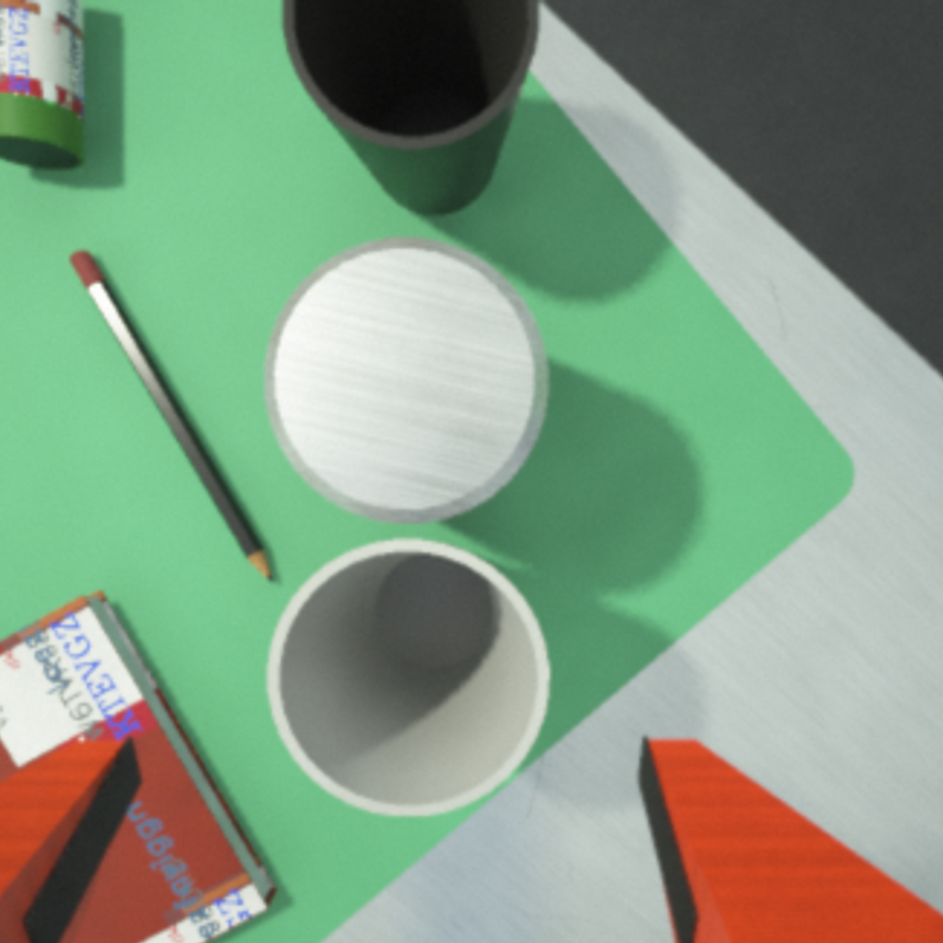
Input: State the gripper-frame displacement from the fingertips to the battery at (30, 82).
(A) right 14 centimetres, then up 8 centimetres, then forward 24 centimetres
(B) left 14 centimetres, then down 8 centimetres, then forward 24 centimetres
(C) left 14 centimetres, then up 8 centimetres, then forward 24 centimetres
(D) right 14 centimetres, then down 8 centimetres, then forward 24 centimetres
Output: C
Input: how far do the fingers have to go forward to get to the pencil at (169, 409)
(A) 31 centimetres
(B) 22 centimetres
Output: B
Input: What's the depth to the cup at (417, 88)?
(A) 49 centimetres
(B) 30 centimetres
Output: B
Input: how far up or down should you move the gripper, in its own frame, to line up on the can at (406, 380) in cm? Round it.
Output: up 1 centimetre
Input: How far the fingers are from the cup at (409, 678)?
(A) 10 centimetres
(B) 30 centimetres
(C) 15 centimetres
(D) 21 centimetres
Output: D
